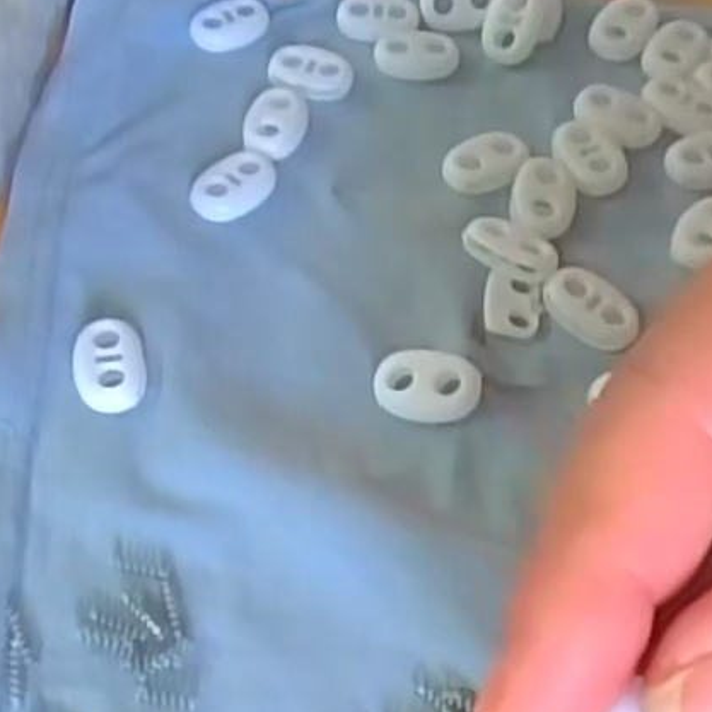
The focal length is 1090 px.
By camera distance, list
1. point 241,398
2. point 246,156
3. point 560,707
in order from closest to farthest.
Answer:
point 560,707 → point 241,398 → point 246,156

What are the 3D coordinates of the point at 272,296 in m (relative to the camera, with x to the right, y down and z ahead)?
(-0.019, -0.014, 0.247)

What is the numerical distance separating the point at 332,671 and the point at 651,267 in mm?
119

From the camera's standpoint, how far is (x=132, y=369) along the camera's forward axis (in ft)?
0.756

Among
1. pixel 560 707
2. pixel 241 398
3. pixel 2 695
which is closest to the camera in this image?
pixel 560 707

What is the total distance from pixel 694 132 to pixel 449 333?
88 mm

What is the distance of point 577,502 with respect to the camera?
11.8 cm

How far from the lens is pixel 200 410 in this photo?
0.226 m

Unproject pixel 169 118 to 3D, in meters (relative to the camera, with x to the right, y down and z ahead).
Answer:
(-0.048, -0.061, 0.277)

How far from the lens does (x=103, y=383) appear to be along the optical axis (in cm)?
22.7

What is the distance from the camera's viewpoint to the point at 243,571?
0.211m

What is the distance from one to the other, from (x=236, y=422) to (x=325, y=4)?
0.135 meters

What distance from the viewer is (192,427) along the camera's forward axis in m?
0.224

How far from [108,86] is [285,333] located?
0.089 m

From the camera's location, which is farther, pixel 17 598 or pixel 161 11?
pixel 161 11

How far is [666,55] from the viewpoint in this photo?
0.947 ft

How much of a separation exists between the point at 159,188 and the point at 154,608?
105mm

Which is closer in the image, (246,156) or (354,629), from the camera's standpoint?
(354,629)

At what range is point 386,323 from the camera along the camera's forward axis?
0.243m

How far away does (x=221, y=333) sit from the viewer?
24.0 cm

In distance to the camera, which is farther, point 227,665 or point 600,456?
point 227,665

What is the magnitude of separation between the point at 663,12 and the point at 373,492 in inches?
6.49

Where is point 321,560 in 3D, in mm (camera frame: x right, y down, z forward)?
(-7, 39, 209)
